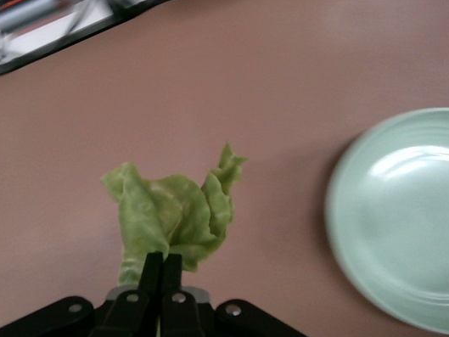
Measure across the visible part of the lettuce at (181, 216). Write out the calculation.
Physical size: about 4.9 cm
Opposite edges: (173, 175), (192, 271)
Size in the image = sqrt((192 - 173)^2 + (271 - 175)^2) = 98 px
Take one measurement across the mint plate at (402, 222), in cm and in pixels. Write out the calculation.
Physical size: about 17.4 cm
Opposite edges: (388, 119), (388, 314)
Size in the image = 314 - 119 = 195 px
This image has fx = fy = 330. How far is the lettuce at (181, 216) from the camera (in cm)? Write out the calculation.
Distance from the camera = focal length * physical size / size in the image = 330 * 4.9 / 98 = 16.5 cm
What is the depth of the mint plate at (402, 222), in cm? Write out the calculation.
Distance from the camera = focal length * physical size / size in the image = 330 * 17.4 / 195 = 29.4 cm
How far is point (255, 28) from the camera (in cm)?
35.9
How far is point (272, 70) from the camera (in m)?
0.350
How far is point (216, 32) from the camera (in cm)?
36.8
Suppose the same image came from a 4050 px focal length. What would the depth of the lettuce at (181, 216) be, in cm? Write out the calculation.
Distance from the camera = focal length * physical size / size in the image = 4050 * 4.9 / 98 = 202.5 cm
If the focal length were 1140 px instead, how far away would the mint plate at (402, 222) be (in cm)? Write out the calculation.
Distance from the camera = focal length * physical size / size in the image = 1140 * 17.4 / 195 = 101.7 cm
